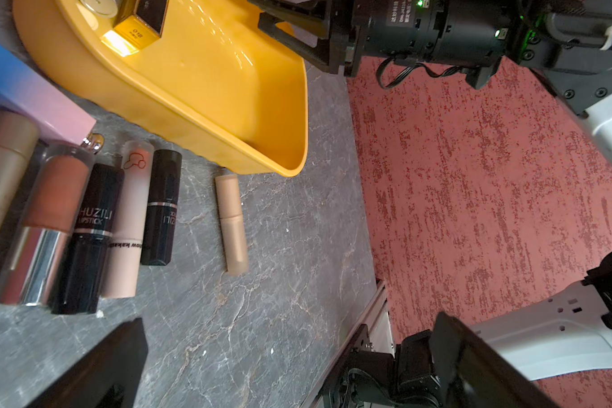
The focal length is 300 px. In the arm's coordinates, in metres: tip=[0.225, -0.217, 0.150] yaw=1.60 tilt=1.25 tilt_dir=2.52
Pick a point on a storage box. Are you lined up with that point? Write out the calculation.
Storage box: pixel (123, 83)
Where the gripper would land if lowered vertically: (66, 319)
Offset right in the image ~ -0.022 m (as if seen from straight overhead; perspective puts the point's pixel right of the landing spot)
Offset up in the image ~ 0.105 m
Image right, in the arm's axes = (cos(yaw), sin(yaw)) = (cos(1.60), sin(1.60)) = (-0.029, 1.000)
Image up, in the arm's axes = (-sin(yaw), cos(yaw)) = (-1.000, -0.029)
Move = offset right * image right + offset up * image up = -0.022 * (-0.029, 1.000) + 0.105 * (-1.000, -0.029) = (-0.104, -0.025) m
New position = tip + move = (0.225, -0.217) + (-0.104, -0.025) = (0.121, -0.242) m
Length of the move = sqrt((-0.104)**2 + (-0.025)**2) = 0.107 m
Lined up (within 0.02 m)? 0.107 >= 0.02, so no
